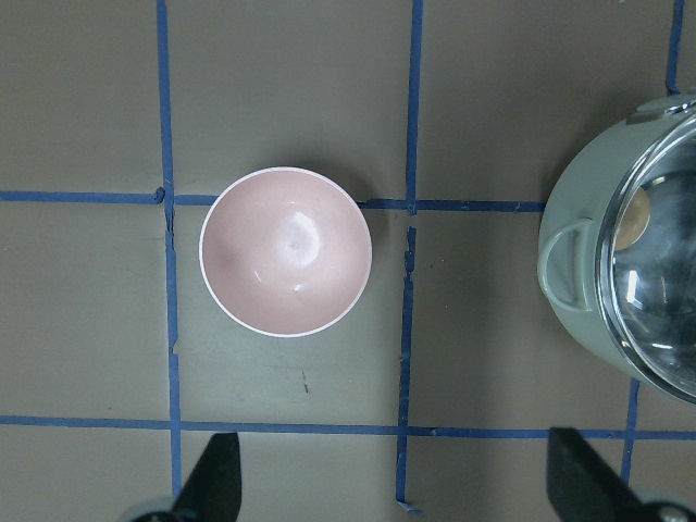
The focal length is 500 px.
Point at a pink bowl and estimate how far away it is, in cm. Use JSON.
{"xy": [286, 245], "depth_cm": 49.5}
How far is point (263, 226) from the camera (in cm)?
49.0
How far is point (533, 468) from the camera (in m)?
0.54
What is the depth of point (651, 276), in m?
0.47
